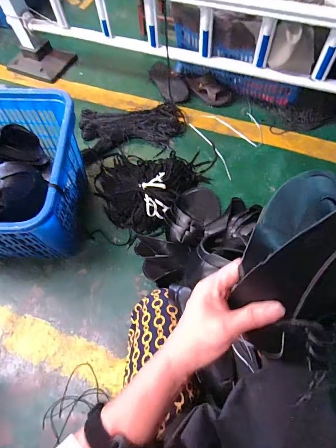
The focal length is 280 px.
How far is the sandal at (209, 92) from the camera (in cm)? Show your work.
Endpoints: (189, 75), (227, 105)
Actual size ~ 23.7 cm
Size in pixels = sqrt((227 - 189)**2 + (105 - 75)**2) = 48 px
Distance = focal length * actual size / size in pixels = 280 * 23.7 / 48 = 138.2 cm
